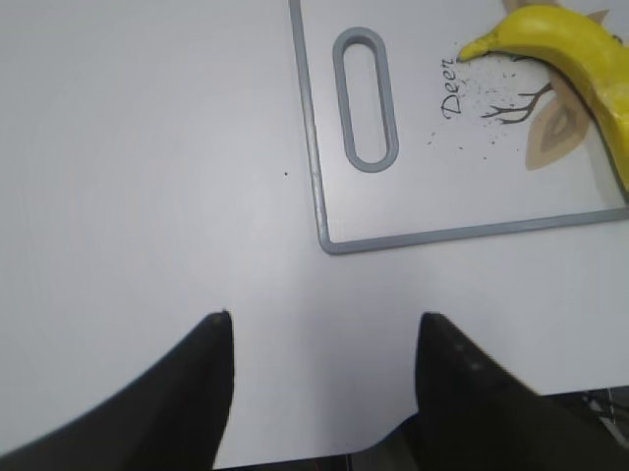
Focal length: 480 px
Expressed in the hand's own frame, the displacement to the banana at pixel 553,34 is 16.0 centimeters to the right, 7.6 centimeters up and 26.0 centimeters forward.
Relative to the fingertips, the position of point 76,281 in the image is higher.
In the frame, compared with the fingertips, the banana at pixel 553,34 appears higher.
